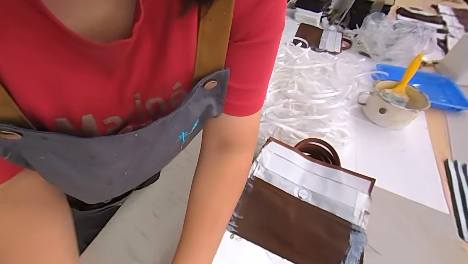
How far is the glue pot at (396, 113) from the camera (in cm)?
66.6
